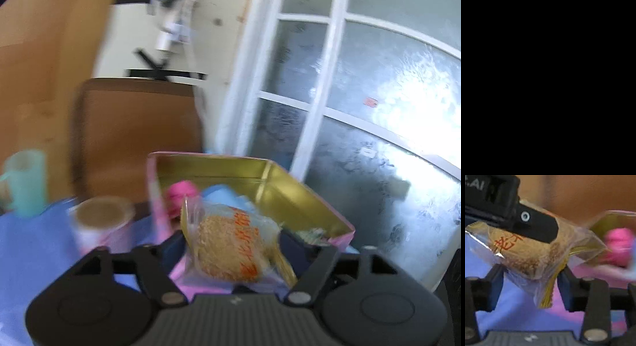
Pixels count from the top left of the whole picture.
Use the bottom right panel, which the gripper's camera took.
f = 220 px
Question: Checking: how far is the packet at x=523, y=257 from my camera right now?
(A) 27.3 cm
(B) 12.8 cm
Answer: B

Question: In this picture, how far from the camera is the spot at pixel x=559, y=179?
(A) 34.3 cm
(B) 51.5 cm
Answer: B

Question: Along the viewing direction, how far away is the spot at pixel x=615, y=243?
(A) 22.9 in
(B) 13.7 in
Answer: B

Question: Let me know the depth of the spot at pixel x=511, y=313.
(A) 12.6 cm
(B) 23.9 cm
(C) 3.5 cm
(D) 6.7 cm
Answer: B

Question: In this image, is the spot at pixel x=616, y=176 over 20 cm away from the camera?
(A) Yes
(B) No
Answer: A

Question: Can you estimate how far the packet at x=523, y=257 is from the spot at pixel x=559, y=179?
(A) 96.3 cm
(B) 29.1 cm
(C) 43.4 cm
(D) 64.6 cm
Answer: C

